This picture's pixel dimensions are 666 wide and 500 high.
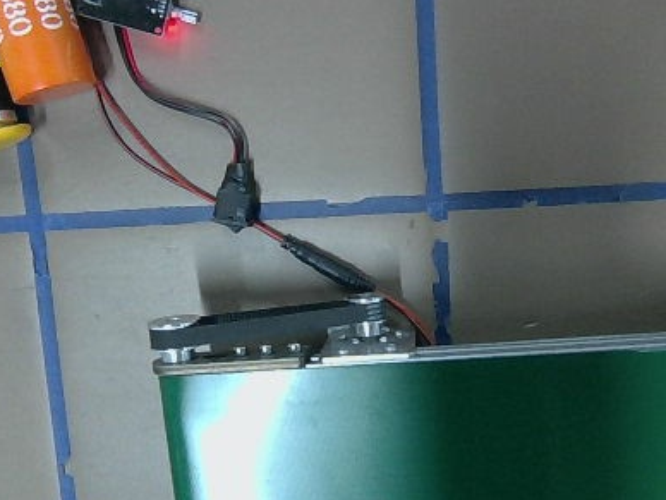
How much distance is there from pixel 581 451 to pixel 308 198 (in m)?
0.20

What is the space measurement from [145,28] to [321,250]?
0.518 ft

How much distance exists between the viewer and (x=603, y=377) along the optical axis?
389 mm

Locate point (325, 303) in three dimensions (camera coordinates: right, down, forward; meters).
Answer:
(-0.004, 0.029, 0.430)

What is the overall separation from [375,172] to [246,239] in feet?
0.28

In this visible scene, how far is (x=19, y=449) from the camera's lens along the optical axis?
1.654ft

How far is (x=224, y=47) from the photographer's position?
17.98 inches

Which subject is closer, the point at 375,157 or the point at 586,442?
the point at 586,442

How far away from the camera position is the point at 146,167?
470 mm

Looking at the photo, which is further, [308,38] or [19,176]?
[19,176]

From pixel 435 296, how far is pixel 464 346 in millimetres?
61

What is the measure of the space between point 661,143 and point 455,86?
0.12m

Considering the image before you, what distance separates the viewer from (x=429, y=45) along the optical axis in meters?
0.44

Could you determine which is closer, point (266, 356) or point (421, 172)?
point (266, 356)

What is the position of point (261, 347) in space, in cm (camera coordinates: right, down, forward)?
(-3.7, 5.1, 41.5)

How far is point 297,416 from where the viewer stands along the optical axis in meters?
0.41

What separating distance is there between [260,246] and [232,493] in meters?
0.14

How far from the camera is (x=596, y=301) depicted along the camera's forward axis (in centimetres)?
45.5

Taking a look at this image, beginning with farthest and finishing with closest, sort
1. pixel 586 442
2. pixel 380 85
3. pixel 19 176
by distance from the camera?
pixel 19 176
pixel 380 85
pixel 586 442

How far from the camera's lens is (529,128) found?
44.6 cm

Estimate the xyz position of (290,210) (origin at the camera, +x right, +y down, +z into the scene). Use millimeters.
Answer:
(-25, -23, 465)

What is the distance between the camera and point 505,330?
463mm

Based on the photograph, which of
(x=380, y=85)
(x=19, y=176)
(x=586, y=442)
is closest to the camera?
(x=586, y=442)
